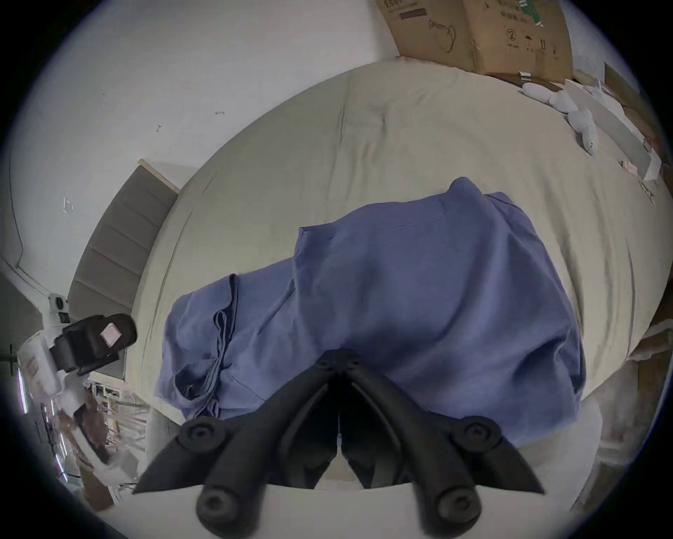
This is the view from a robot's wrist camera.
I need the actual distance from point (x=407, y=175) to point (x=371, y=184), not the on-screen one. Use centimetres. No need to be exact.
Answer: I'd say 4 cm.
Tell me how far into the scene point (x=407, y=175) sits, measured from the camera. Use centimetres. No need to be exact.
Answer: Looks like 19 cm.
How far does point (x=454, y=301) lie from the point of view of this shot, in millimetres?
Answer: Around 128 mm.
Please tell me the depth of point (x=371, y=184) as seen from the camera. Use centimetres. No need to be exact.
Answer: It's roughly 20 cm from the lens.
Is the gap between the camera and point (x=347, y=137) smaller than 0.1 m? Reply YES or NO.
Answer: NO
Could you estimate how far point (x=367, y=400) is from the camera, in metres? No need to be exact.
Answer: Roughly 0.07 m from the viewpoint.
